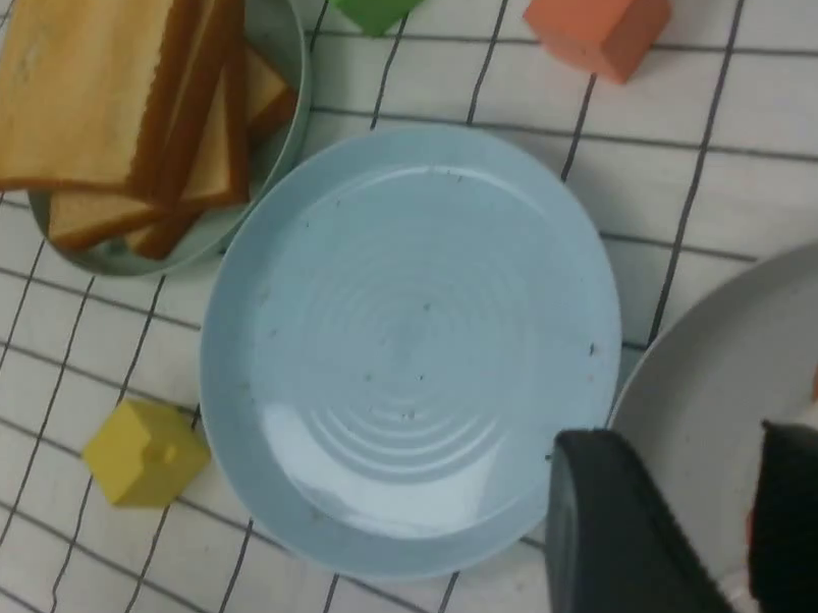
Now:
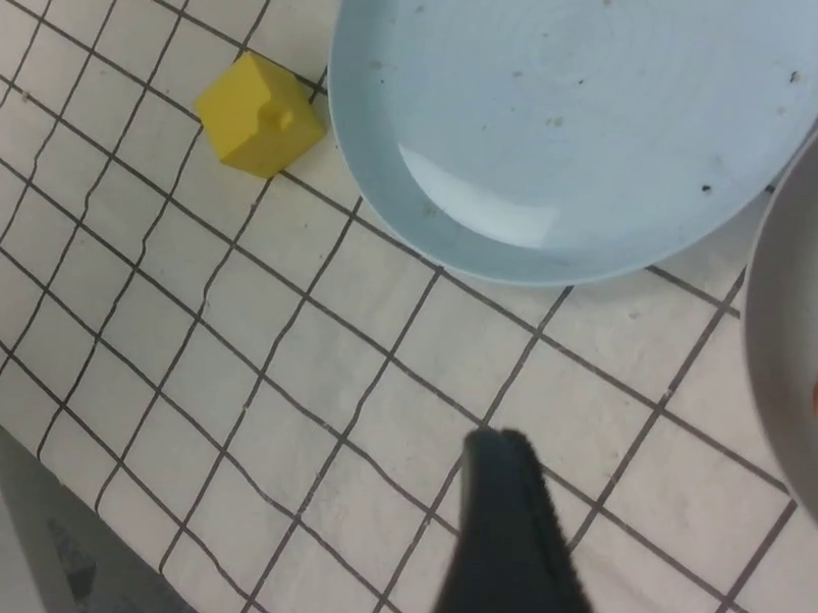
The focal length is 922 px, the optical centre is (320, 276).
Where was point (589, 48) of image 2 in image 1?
[421, 346]
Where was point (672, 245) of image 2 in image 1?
[535, 515]
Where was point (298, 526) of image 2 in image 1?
out of view
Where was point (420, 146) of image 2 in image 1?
[295, 454]
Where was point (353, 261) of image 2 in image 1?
[257, 576]
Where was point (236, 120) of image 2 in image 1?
[124, 464]
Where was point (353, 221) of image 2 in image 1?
[251, 536]
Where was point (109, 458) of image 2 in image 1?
out of view
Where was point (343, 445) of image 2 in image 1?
out of view
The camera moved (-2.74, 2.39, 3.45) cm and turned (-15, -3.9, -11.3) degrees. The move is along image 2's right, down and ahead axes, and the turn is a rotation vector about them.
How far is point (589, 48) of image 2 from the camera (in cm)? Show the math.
Match in image 1: (421, 346)
Lens distortion: small
With the camera's turn undone = (421, 346) rotated by (15, 3.9, 11.3) degrees = (495, 129)
Disparity in x = 495 - 589 = -94 px
Pixels from centre = 495 - 320 = 175 px
Depth = (focal length * move right - pixels from centre * move ahead) / disparity = (922 * (-2.74) - 175 * 3.45) / (-94) = (-2526.28 - 603.75) / (-94) = -3130.03 / (-94) = 33.3 cm
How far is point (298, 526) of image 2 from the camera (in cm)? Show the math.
Match in image 1: out of view, so can't triangulate
Estimated depth ≈ 37.8 cm
